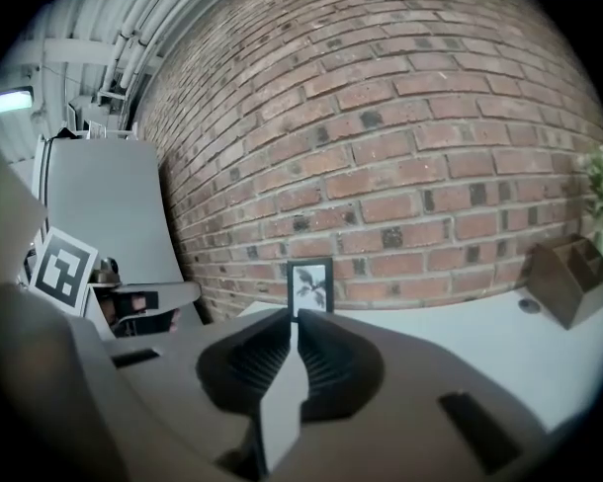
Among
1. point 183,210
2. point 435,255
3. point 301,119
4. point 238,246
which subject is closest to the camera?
point 435,255

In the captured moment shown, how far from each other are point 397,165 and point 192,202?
2.159 feet

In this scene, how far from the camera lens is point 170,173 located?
0.532 meters

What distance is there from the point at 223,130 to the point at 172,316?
48.2cm

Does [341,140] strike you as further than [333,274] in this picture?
No

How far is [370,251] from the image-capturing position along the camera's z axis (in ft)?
0.947

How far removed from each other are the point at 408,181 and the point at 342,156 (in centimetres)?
13.3

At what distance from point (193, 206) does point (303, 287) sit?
51.7 centimetres

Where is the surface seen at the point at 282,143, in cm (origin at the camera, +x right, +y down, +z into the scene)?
(-4.3, -22.1, 30.0)

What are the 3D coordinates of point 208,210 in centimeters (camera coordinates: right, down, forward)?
(-32.5, -10.4, 46.2)

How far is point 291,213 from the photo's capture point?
341 millimetres

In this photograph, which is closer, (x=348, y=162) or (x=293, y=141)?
(x=348, y=162)

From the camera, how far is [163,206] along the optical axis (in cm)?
63.3

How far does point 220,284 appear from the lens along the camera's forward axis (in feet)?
1.771

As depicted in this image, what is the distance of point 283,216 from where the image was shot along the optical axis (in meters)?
0.351

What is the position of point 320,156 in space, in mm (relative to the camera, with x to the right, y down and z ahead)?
(40, -172, 277)

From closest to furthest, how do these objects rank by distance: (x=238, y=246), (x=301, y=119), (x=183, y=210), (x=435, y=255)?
(x=435, y=255) → (x=301, y=119) → (x=238, y=246) → (x=183, y=210)

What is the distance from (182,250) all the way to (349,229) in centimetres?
77.2

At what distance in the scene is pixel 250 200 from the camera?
0.378 m

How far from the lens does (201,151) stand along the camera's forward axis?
0.412 metres

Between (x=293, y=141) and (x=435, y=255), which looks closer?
(x=435, y=255)

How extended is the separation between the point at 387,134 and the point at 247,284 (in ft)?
1.776

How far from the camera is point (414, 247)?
25.1 cm
